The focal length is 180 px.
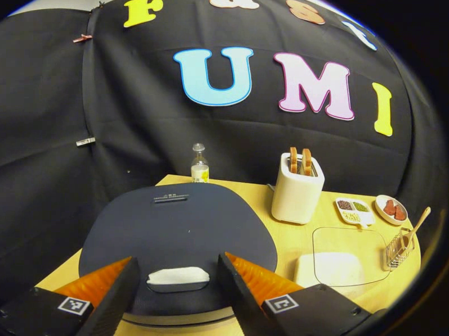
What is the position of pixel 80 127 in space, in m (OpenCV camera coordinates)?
(-0.644, -0.238, 0.617)

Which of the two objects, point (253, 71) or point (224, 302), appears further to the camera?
point (253, 71)

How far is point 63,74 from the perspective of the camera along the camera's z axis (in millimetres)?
459

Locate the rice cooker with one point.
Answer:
(178, 224)

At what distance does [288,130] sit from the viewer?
68.2 centimetres

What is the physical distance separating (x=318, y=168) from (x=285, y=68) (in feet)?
1.475

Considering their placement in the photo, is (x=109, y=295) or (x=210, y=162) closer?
(x=109, y=295)

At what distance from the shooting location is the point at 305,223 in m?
0.475

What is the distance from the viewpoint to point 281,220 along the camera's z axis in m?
0.503

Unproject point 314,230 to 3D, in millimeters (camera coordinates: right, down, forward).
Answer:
(281, 193, 458)

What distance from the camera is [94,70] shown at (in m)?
0.588

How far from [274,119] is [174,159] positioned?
0.452 meters

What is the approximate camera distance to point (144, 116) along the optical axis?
2.243 feet

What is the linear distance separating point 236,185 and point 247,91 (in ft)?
1.364

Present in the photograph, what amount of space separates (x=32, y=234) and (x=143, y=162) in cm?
64.7

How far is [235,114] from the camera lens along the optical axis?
67.5cm

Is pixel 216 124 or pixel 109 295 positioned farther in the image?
pixel 216 124

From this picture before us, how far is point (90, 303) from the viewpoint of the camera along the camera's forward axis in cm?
4.6
